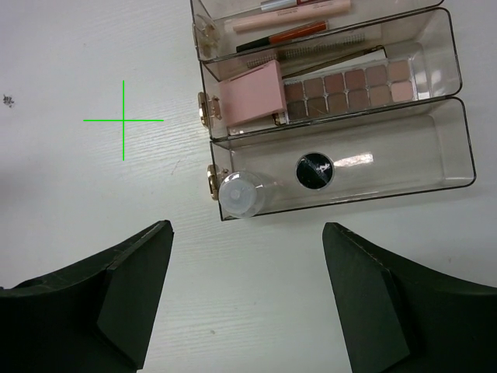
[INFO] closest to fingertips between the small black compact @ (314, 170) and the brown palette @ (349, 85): the small black compact
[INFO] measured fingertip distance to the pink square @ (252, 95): 208 millimeters
